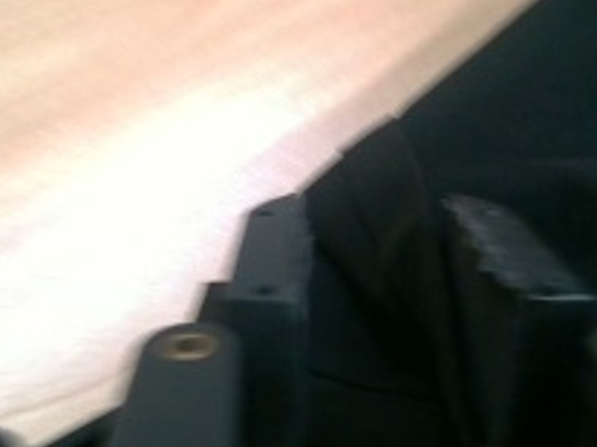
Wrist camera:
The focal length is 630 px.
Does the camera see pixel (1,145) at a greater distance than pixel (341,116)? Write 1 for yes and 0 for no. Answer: 0
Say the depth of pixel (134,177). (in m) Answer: around 0.15 m
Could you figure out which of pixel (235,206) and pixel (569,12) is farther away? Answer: pixel (569,12)
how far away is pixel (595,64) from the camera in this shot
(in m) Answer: around 0.21 m
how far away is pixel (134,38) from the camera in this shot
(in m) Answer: around 0.16 m
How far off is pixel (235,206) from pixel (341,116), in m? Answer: around 0.05 m
